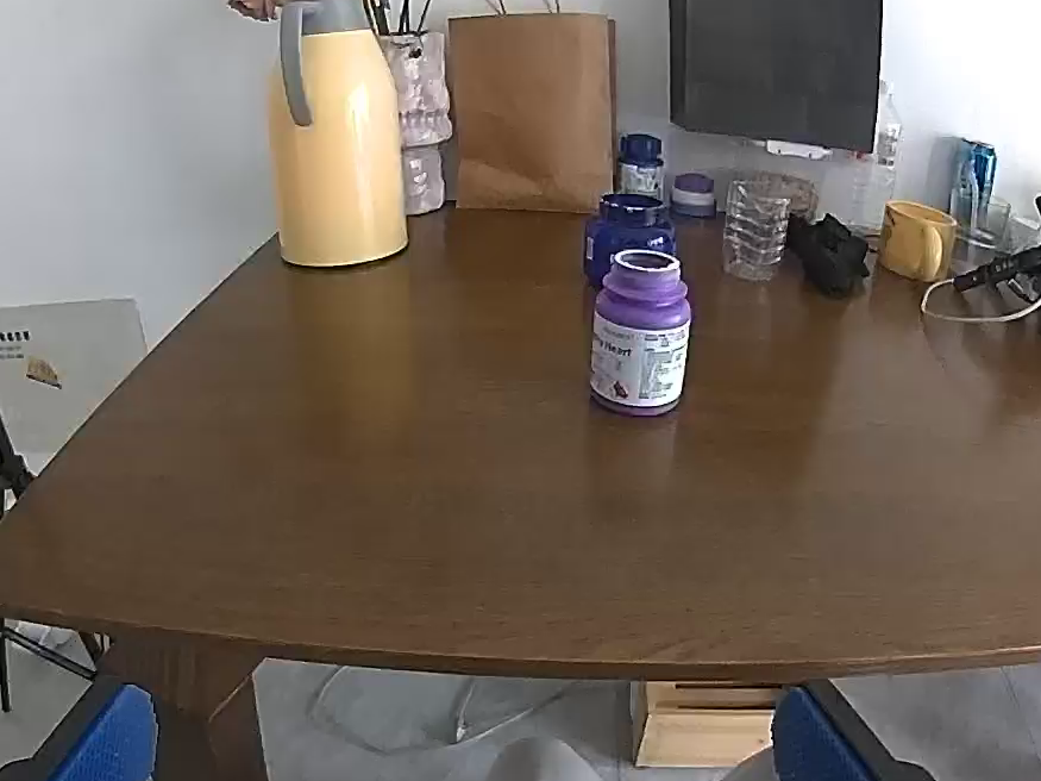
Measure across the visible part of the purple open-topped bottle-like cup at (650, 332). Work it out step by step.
Physical size: about 6.3 cm
Edge pixels: (591, 328), (690, 336)
Size in pixels = sqrt((690 - 591)^2 + (336 - 328)^2) = 99 px
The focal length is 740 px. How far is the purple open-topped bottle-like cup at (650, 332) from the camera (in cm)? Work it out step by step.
Distance = focal length * physical size / size in pixels = 740 * 6.3 / 99 = 47.1 cm
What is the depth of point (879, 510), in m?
0.390
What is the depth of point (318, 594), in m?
0.352
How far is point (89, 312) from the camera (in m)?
1.148
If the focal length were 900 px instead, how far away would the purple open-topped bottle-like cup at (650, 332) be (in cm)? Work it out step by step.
Distance = focal length * physical size / size in pixels = 900 * 6.3 / 99 = 57.3 cm
